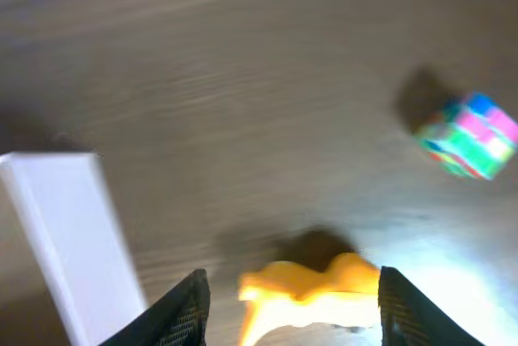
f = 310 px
Query: Someone sees this photo reflected in a mirror. Which half, right or left, should they look at to find the cube seen at x=471, y=137?
Options: right | left
Result: left
Query: If the cube seen at x=471, y=137 rolls and bumps the yellow toy, does the yellow toy get pushed right or left as the camera sees it?
Options: left | right
Result: left
Query: Scanning the photo from top to bottom, which of the cube seen at x=471, y=137 or the yellow toy would you reach first?
Options: the cube | the yellow toy
Result: the cube
